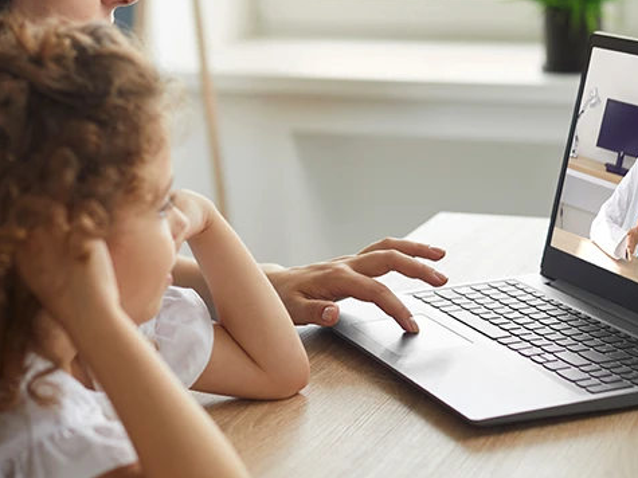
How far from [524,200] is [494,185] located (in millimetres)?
61

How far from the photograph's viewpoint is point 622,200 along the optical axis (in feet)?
3.34

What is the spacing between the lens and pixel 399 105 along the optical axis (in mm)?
2101

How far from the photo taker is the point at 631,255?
3.31 ft

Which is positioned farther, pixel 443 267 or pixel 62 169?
pixel 443 267

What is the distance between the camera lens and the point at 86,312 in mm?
621

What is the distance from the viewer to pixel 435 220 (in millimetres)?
1461

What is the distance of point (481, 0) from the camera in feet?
7.72

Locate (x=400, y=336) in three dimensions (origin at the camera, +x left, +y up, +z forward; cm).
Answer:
(-7, -8, 100)

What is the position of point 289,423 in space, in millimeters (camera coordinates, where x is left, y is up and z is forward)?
(21, -131, 858)

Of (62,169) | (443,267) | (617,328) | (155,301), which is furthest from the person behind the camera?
(443,267)

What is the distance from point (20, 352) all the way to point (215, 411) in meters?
0.26

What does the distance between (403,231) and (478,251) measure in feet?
3.27

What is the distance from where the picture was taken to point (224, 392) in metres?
0.90

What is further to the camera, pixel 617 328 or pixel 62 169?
pixel 617 328

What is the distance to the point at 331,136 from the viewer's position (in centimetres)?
226

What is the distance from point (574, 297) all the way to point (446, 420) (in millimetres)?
290

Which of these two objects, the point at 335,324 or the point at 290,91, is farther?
the point at 290,91

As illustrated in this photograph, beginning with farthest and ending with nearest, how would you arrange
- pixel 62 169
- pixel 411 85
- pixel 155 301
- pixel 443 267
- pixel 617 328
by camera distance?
pixel 411 85
pixel 443 267
pixel 617 328
pixel 155 301
pixel 62 169

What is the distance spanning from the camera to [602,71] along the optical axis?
3.55 ft

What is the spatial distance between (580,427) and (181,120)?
349 millimetres

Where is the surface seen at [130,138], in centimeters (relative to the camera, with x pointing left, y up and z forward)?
(10, 5, 64)

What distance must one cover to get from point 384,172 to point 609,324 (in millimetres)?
1298
